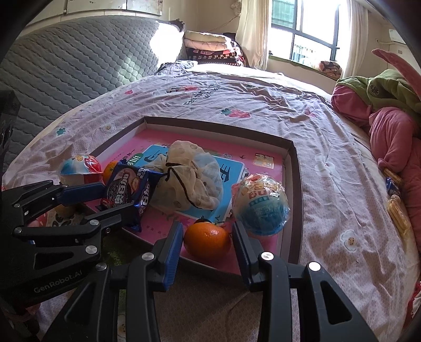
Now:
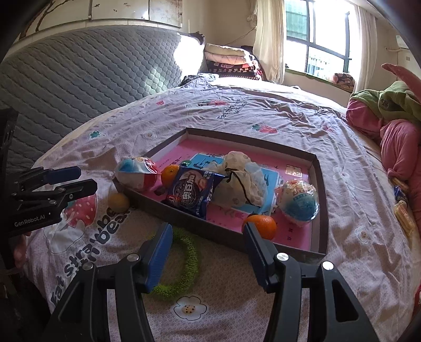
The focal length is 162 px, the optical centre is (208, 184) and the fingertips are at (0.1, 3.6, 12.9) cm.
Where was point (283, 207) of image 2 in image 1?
[237, 214]
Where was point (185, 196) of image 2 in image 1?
[117, 200]
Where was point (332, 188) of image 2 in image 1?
[313, 182]
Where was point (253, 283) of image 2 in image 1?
[194, 310]
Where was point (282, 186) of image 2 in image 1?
[240, 184]
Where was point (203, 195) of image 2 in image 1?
[134, 198]
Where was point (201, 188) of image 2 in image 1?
[133, 189]
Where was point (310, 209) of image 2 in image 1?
[274, 219]
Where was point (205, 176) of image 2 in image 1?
[139, 174]
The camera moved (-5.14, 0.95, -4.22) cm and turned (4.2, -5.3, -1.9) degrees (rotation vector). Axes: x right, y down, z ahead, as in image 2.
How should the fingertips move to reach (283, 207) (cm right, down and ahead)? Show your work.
Match in image 1: (237, 214)
Lens distortion: too large to triangulate
Estimated depth ≈ 17.4 cm
Right of the camera ≈ 8.8 cm
Down from the camera ≈ 2.7 cm
Offset = (right, down, depth) - fingertips = (8.8, 2.7, 17.4) - (0.1, 3.6, 12.9) = (8.7, -0.9, 4.5) cm
Between the fingers? no
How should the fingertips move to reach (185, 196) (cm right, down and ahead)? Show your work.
Match in image 1: (117, 200)
Lens distortion: too large to triangulate
Estimated depth ≈ 19.4 cm
Right of the camera ≈ -2.9 cm
Down from the camera ≈ 1.5 cm
Offset = (right, down, depth) - fingertips = (-2.9, 1.5, 19.4) - (0.1, 3.6, 12.9) = (-3.0, -2.1, 6.5) cm
Between the fingers? no
